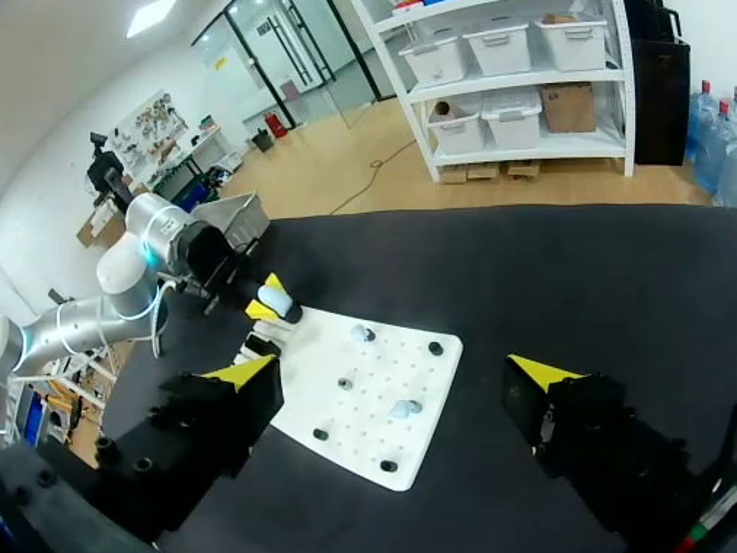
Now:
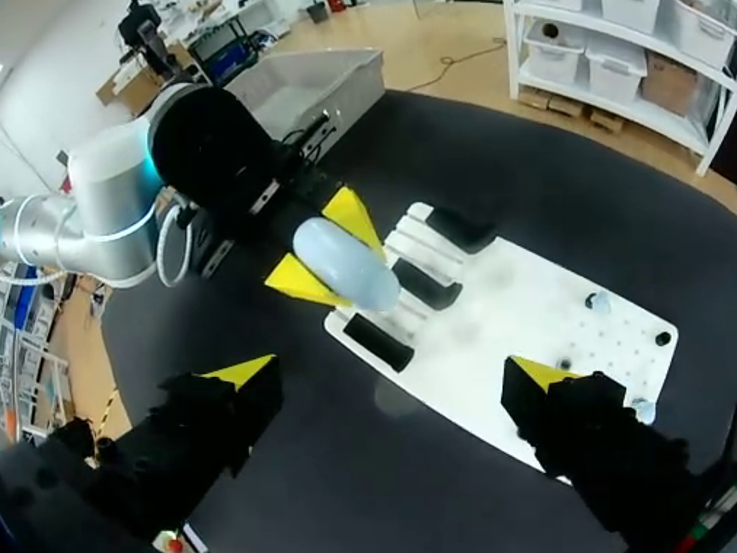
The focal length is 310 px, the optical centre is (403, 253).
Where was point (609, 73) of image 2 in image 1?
[509, 124]
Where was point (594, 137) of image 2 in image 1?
[518, 189]
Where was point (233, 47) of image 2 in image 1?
[193, 186]
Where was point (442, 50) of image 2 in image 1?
[371, 154]
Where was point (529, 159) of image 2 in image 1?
[347, 246]
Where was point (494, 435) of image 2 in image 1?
[307, 440]
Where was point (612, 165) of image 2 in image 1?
[412, 224]
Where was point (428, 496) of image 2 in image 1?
[278, 490]
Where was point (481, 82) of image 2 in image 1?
[407, 175]
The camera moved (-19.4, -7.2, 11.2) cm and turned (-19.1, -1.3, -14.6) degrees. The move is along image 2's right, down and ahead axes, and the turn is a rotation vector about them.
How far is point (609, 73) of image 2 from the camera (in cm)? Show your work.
Match in image 1: (509, 124)
Lens distortion: too large to triangulate
Estimated depth ~ 100.2 cm
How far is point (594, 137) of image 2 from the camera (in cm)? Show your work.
Match in image 1: (518, 189)
Lens distortion: too large to triangulate
Estimated depth ~ 124.6 cm
